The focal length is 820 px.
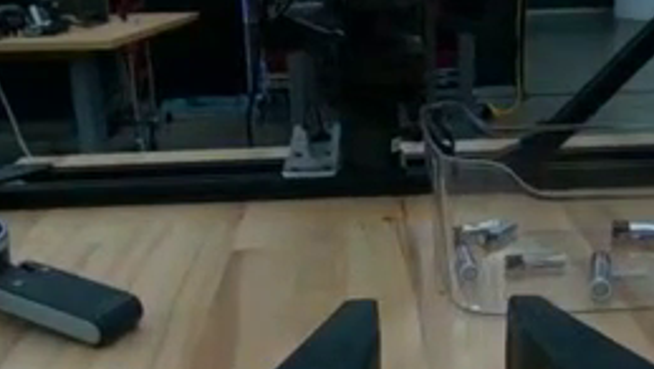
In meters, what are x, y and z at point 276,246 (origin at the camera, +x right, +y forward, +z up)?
(-0.040, 0.657, -0.050)

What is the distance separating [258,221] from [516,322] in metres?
0.618

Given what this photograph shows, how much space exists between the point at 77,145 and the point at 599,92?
2638mm

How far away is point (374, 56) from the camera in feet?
2.351

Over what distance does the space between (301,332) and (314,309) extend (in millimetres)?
33

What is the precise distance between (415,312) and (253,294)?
0.379 feet

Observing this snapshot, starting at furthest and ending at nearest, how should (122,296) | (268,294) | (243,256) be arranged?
(243,256)
(268,294)
(122,296)

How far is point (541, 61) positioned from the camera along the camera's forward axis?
4888mm

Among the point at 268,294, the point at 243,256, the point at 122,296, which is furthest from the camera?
the point at 243,256

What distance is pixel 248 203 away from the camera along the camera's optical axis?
0.757 meters

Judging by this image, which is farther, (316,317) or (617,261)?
(617,261)

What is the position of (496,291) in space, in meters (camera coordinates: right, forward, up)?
(0.115, 0.550, -0.073)

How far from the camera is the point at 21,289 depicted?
53.4 centimetres

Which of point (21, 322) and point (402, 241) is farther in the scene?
point (402, 241)

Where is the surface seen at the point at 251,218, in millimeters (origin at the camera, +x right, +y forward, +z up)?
(-66, 720, -30)

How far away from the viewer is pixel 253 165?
810 millimetres

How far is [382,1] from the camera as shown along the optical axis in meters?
0.568

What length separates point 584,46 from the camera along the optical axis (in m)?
4.857

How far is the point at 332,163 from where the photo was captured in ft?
2.581

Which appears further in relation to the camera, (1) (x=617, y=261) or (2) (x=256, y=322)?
(1) (x=617, y=261)

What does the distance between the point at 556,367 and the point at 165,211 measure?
27.29 inches

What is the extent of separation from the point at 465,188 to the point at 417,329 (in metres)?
0.264

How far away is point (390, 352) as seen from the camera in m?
0.485
